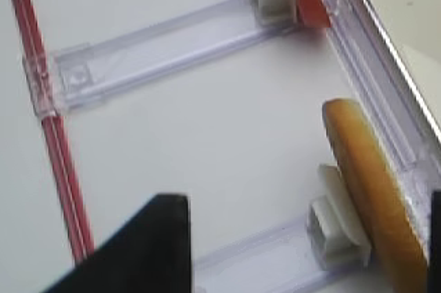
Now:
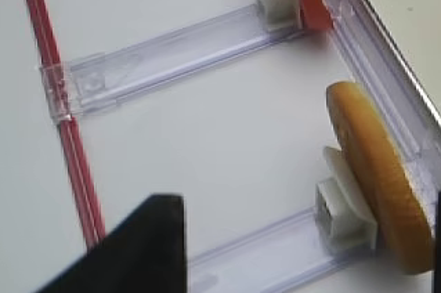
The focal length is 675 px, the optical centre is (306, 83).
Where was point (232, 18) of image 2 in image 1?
[225, 9]
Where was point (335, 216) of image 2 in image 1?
[328, 237]
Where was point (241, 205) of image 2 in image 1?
[232, 212]
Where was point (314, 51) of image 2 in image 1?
[309, 47]
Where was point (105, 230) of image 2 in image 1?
[92, 236]
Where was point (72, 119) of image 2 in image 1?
[57, 116]
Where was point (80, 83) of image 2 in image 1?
[65, 76]
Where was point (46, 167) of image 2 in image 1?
[30, 168]
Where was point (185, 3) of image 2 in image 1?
out of view
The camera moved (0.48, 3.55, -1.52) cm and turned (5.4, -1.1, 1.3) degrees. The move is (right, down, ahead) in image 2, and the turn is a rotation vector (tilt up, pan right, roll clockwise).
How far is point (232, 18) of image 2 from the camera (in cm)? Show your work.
Match in image 1: (225, 9)
Lens distortion: small
Corrected for the turn = (225, 9) rotated by (-5.4, 1.1, -1.3) degrees = (238, 75)
Shift in y = 75 − 18 = 57 px
Pixels from centre = 75 − 83 = -8 px
Depth = (focal length × move down − pixels from centre × move ahead) ÷ shift = (675 × 3.55 − (-8) × (-1.52)) ÷ 57 = (2396.25 − 12.16) ÷ 57 = 2384.09 ÷ 57 = 41.8 cm
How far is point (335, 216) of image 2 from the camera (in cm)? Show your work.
Match in image 1: (328, 237)
Lens distortion: small
Corrected for the turn = (328, 237) rotated by (-5.4, 1.1, -1.3) degrees = (346, 305)
Shift in y = 305 − 216 = 89 px
Pixels from centre = 305 − 83 = 222 px
Depth = (focal length × move down − pixels from centre × move ahead) ÷ shift = (675 × 3.55 − 222 × (-1.52)) ÷ 89 = (2396.25 − (-337.44)) ÷ 89 = 2733.69 ÷ 89 = 30.7 cm
